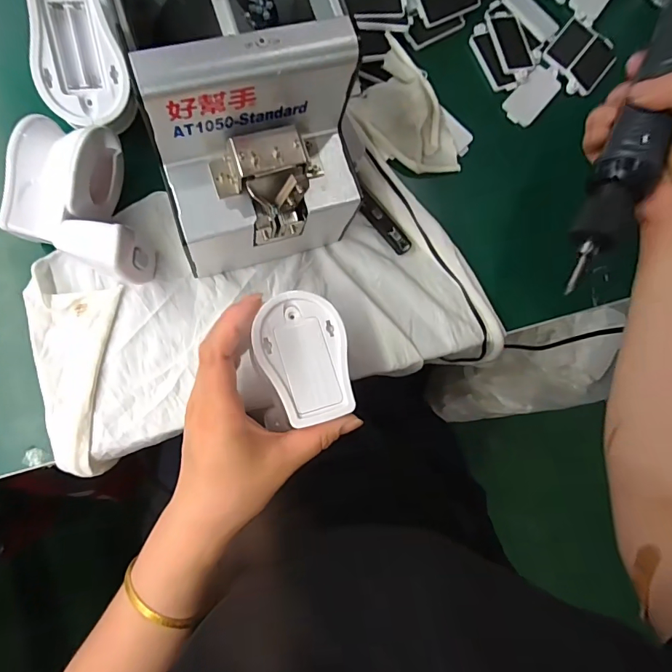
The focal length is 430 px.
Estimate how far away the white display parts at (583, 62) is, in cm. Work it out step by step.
Endpoints: (610, 41), (568, 93)
True size ≈ 6.6 cm
Size in the image = √((610 - 568)² + (93 - 41)²) = 67 px
Distance from the camera = focal length × true size / size in the image = 430 × 6.6 / 67 = 42.4 cm
